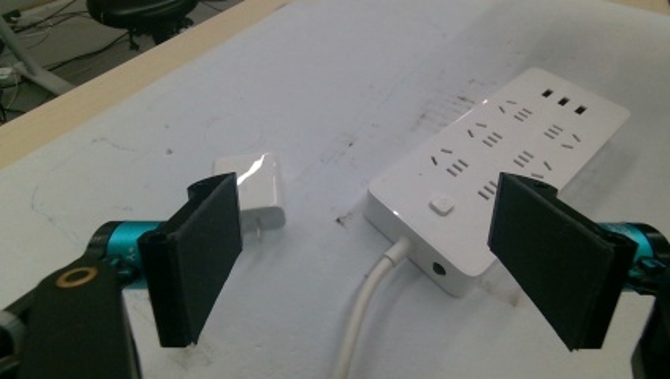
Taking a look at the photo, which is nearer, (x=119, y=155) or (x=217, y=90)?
(x=119, y=155)

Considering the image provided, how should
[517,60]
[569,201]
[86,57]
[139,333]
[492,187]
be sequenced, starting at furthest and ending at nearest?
[86,57], [517,60], [569,201], [492,187], [139,333]

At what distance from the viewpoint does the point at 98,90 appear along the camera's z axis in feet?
1.17

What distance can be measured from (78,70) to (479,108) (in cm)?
172.3

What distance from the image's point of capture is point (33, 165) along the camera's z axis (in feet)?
0.89

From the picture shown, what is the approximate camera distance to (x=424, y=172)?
229 mm

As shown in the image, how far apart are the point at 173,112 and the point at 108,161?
0.07m

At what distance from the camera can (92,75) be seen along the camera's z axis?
1.40 meters

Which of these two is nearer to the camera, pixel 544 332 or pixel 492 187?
pixel 544 332

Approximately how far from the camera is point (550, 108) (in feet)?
0.89

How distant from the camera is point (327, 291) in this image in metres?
0.21

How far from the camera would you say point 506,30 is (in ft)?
1.33

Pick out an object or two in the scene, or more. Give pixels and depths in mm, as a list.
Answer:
- power strip (508,150): 243 mm

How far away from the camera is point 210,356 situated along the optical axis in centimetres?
18.6

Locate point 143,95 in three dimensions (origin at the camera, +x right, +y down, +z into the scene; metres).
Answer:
(-0.184, -0.090, 0.326)

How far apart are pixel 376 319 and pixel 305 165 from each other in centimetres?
12.9

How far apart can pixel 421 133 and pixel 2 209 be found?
323 mm

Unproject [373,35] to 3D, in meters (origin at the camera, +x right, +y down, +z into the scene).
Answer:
(0.044, -0.178, 0.395)
